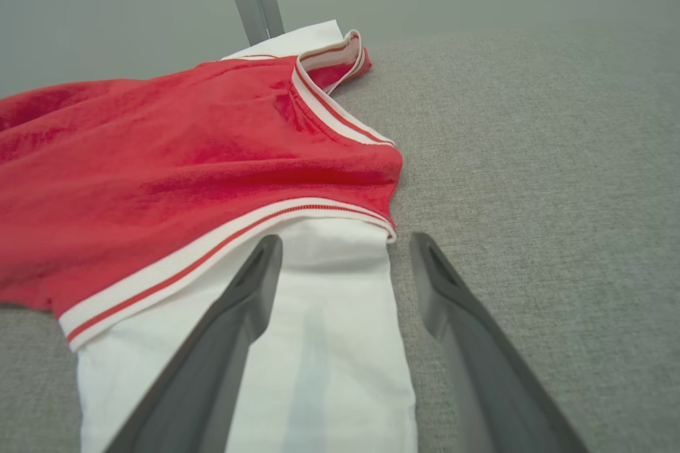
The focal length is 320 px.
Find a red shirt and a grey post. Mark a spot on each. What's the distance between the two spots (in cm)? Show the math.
Red shirt: pixel (145, 193), depth ~ 17.0 cm
Grey post: pixel (255, 7), depth ~ 55.4 cm
Offset across the image ~ 35.7 cm
Depth offset = 55.4 - 17.0 = 38.4 cm
Straight-line distance = sqrt(offset across the image**2 + depth offset**2) = sqrt(35.7**2 + 38.4**2) = 52.4 cm
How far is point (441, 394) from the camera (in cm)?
11.4
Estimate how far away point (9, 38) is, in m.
0.578
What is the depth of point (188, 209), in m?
0.167
